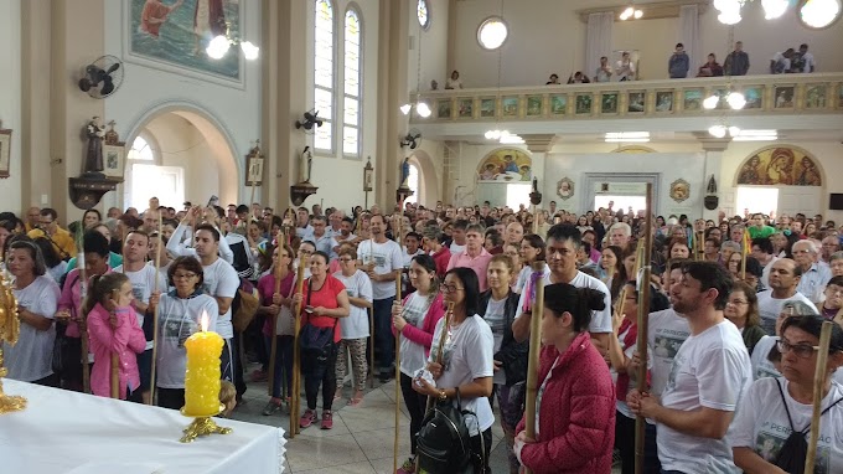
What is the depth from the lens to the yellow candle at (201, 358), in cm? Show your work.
Edges: (204, 311), (202, 417)
Physical span parallel to the image plane ~ 33.3 cm
Apparent span = sqrt((204 - 202)**2 + (417 - 311)**2) = 106 px
Focal length ~ 620 px
Distance = focal length * physical span / apparent span = 620 * 33.3 / 106 = 194.8 cm
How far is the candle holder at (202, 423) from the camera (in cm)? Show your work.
Edges: (179, 440), (230, 428)
Physical span parallel to the image plane ~ 16.8 cm
Apparent span = sqrt((230 - 179)**2 + (440 - 428)**2) = 52 px
Distance = focal length * physical span / apparent span = 620 * 16.8 / 52 = 200.3 cm
